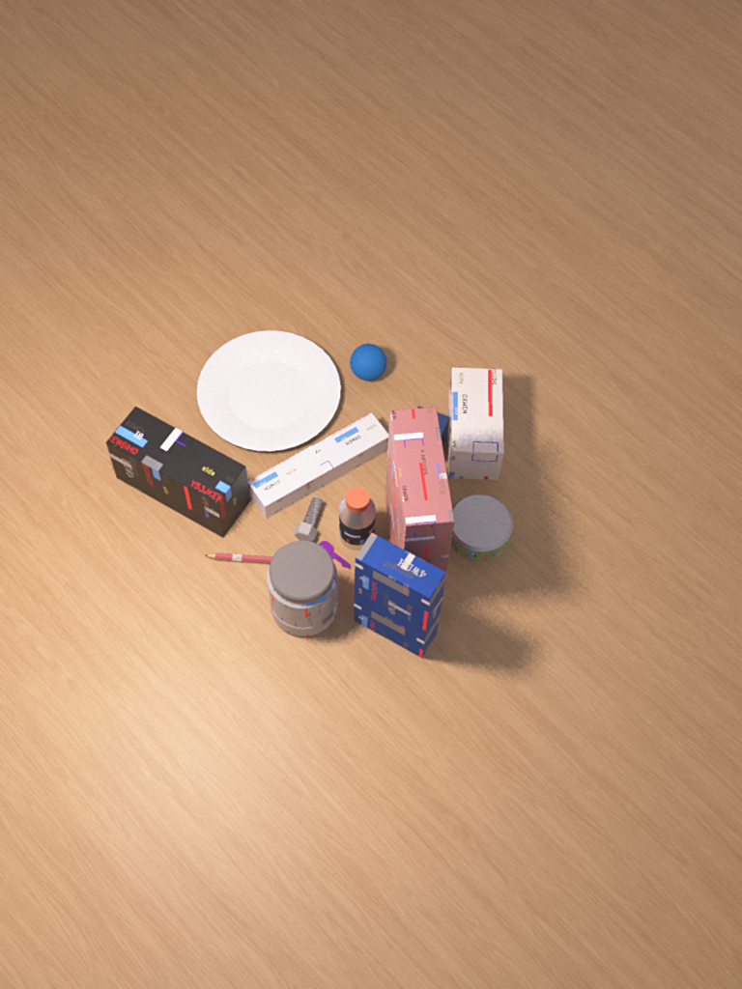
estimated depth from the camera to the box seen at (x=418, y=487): 5 feet
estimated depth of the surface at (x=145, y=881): 5 feet
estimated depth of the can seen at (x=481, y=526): 6 feet
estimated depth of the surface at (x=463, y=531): 6 feet
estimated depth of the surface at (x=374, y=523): 6 feet
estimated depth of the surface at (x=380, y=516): 6 feet
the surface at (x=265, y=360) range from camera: 6 feet
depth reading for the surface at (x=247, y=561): 6 feet
